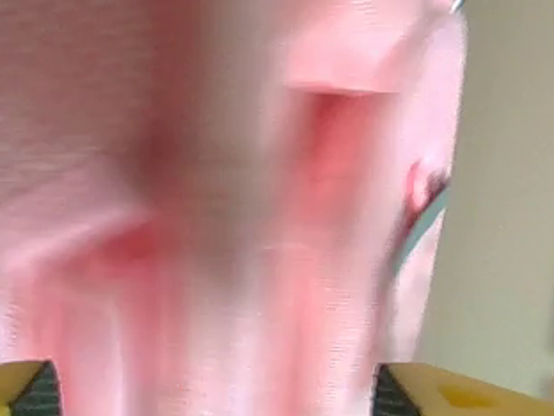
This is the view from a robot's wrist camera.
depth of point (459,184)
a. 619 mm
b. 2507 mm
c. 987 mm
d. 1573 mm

a

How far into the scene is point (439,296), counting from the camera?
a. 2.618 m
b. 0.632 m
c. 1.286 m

b

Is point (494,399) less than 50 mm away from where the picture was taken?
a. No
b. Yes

a

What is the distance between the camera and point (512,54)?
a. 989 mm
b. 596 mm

b

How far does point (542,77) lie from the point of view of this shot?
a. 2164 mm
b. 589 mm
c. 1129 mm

b

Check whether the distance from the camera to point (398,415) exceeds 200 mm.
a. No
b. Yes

a

